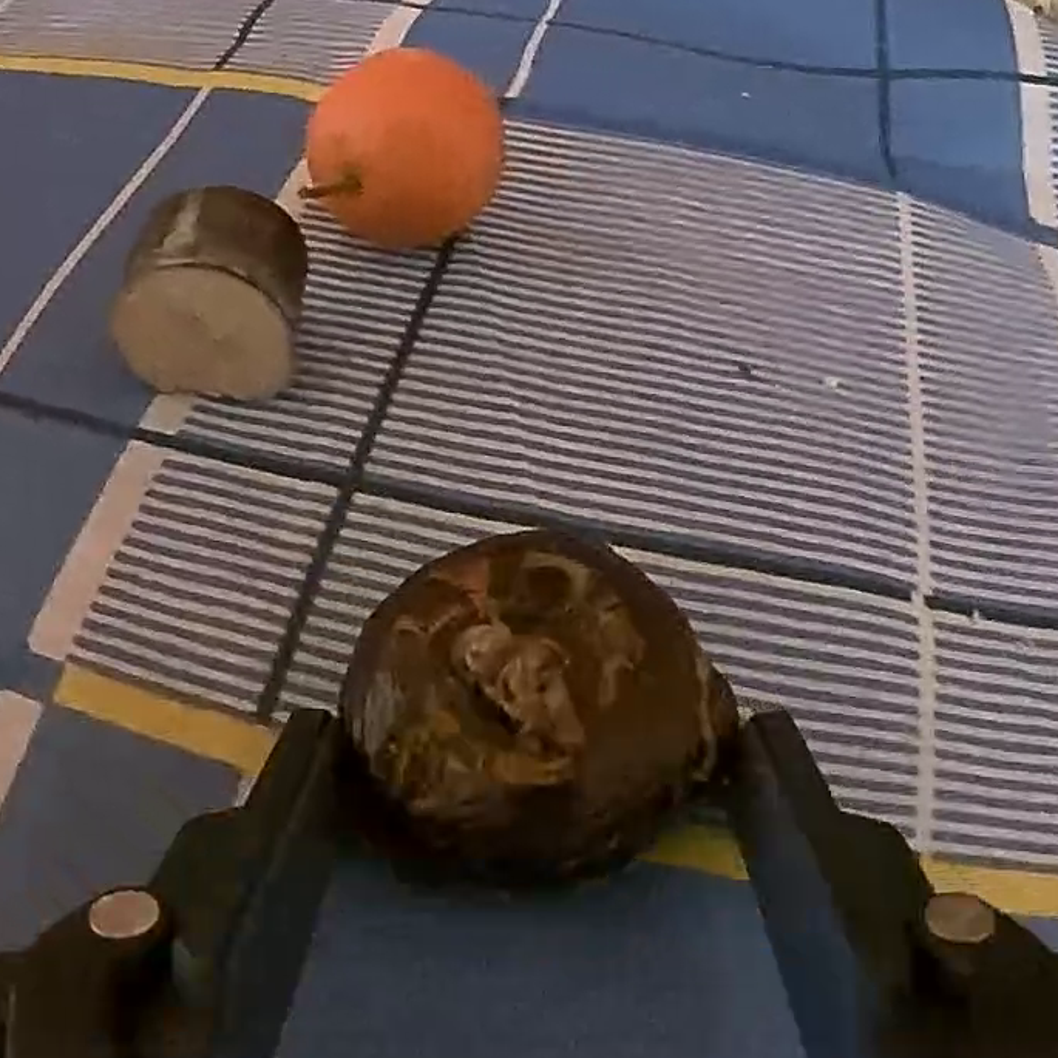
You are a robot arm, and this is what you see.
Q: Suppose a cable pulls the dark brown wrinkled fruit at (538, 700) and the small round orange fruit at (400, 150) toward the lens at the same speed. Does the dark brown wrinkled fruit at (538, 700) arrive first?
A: yes
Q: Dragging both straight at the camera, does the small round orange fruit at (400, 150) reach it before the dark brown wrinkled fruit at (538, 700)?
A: no
